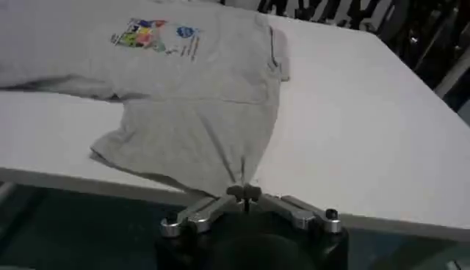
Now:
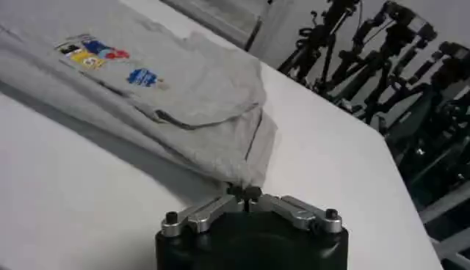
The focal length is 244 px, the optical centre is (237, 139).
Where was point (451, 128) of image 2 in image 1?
[439, 4]
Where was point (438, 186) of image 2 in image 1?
[439, 68]
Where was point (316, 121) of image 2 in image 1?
[315, 42]
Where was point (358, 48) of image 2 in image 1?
out of view
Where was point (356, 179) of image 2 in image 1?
[366, 76]
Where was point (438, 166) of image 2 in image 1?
[435, 48]
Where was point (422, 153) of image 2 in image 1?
[416, 41]
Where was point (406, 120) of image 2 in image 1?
[392, 15]
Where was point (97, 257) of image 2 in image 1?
[215, 174]
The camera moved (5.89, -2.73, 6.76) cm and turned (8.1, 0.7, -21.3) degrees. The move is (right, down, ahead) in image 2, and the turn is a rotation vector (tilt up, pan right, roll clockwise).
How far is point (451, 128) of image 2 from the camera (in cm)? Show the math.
In image 1: (439, 4)
Lens distortion: small
With the camera's turn undone = (439, 4) rotated by (-8.1, -0.7, 21.3) degrees = (453, 122)
Shift in y = 122 − 128 = -6 px, too small to triangulate
Depth ≈ 104.6 cm
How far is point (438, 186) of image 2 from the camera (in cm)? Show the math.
In image 1: (439, 68)
Lens distortion: small
With the camera's turn undone = (439, 68) rotated by (-8.1, -0.7, 21.3) degrees = (438, 179)
Shift in y = 179 − 186 = -7 px, too small to triangulate
Depth ≈ 115.2 cm
